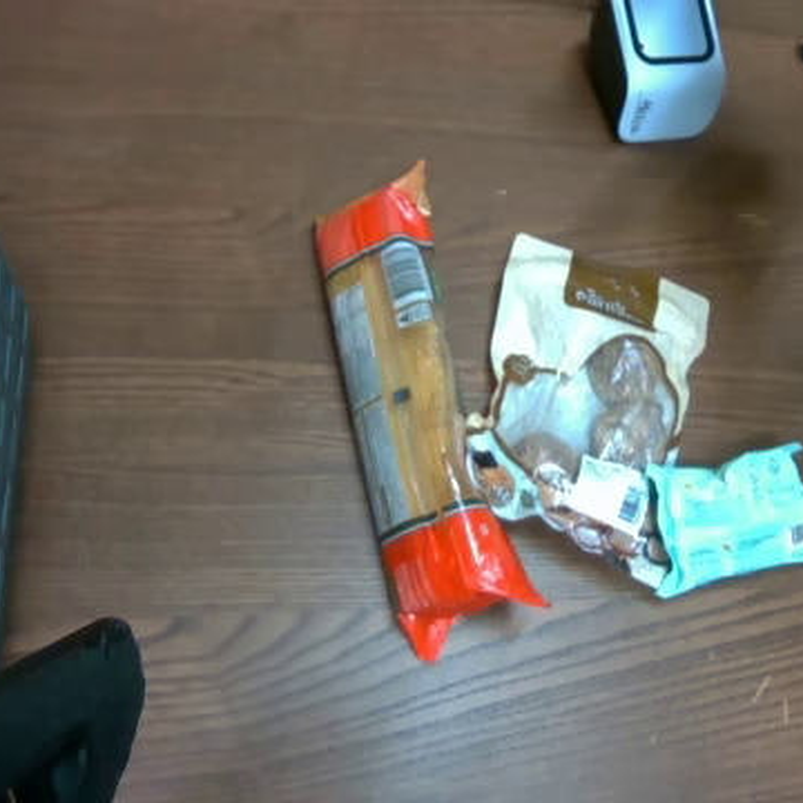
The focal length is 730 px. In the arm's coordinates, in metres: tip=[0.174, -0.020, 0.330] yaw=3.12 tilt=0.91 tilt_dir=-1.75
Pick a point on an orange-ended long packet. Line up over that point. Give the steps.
Orange-ended long packet: at (449, 554)
Spot straight below the gripper: (382, 721)
Offset right in the image ≈ 0.026 m
Offset up in the image ≈ 0.082 m
Image right, in the arm's axes = (cos(yaw), sin(yaw)) = (cos(3.12), sin(3.12)) = (-1.000, 0.022)
Image up, in the arm's axes = (-sin(yaw), cos(yaw)) = (-0.022, -1.000)
Move = offset right × image right + offset up × image up = 0.026 × (-1.000, 0.022) + 0.082 × (-0.022, -1.000) = (-0.028, -0.081) m
Target = tip + move = (0.174, -0.020) + (-0.028, -0.081) = (0.146, -0.101) m
Distance to move = √((-0.028)² + (-0.081)²) = 0.086 m
Lined up before moving (within 0.02 m)? 0.086 ≥ 0.02, so no
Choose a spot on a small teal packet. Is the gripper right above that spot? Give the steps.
Small teal packet: at (732, 511)
Spot straight below the gripper: (382, 721)
Offset right in the image ≈ 0.206 m
Offset up in the image ≈ 0.123 m
Image right, in the arm's axes = (cos(yaw), sin(yaw)) = (cos(3.12), sin(3.12)) = (-1.000, 0.022)
Image up, in the arm's axes = (-sin(yaw), cos(yaw)) = (-0.022, -1.000)
Move = offset right × image right + offset up × image up = 0.206 × (-1.000, 0.022) + 0.123 × (-0.022, -1.000) = (-0.209, -0.118) m
Target = tip + move = (0.174, -0.020) + (-0.209, -0.118) = (-0.035, -0.138) m
Distance to move = √((-0.209)² + (-0.118)²) = 0.240 m
Lined up (within 0.02 m)? 0.240 ≥ 0.02, so no
